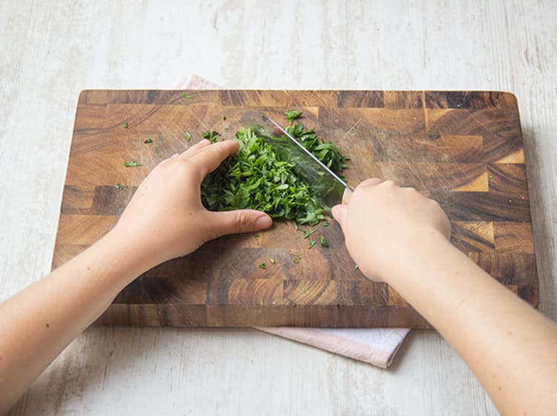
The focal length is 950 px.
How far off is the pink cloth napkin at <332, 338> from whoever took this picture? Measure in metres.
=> 0.873 m
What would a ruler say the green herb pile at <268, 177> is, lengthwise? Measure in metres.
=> 0.137 m
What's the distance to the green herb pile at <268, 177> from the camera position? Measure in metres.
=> 0.889 m
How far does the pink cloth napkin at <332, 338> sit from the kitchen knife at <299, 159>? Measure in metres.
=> 0.168 m
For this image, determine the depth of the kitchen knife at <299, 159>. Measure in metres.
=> 0.885 m
